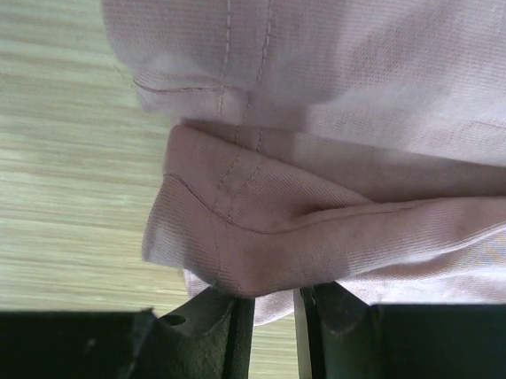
tool tip to the pink cloth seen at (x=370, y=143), distance please
A) 1.4cm
B) 14.5cm
C) 3.0cm
D) 6.6cm
D

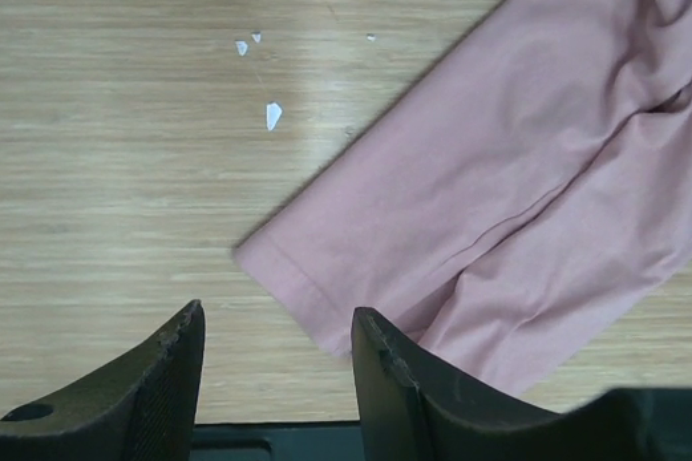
tool tip to the pink cloth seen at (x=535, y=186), distance please
A) 25.1cm
B) 14.7cm
A

